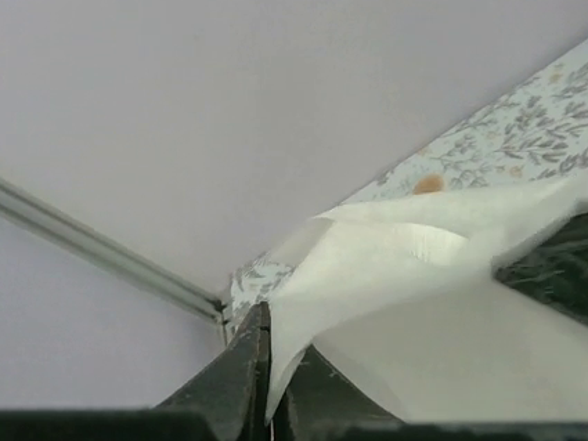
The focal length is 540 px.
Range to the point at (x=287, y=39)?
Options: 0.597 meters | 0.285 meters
0.597 meters

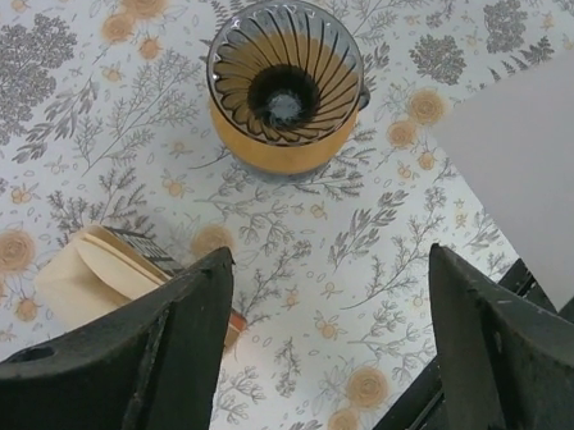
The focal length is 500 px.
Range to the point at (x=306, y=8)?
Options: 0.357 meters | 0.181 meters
0.357 meters

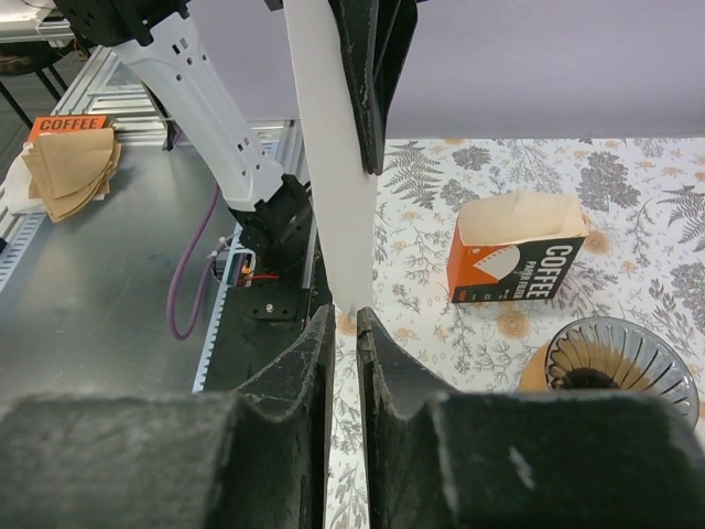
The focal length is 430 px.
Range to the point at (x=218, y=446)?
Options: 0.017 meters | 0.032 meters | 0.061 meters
0.032 meters

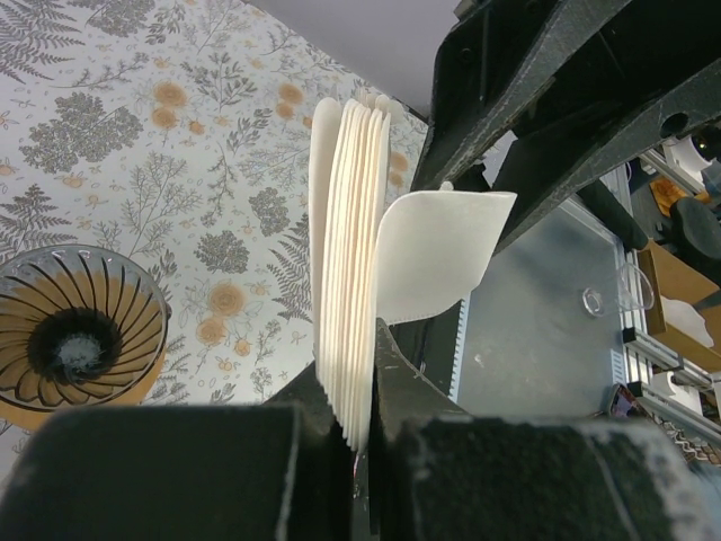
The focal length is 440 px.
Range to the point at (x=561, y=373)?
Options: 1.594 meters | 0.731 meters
0.731 meters

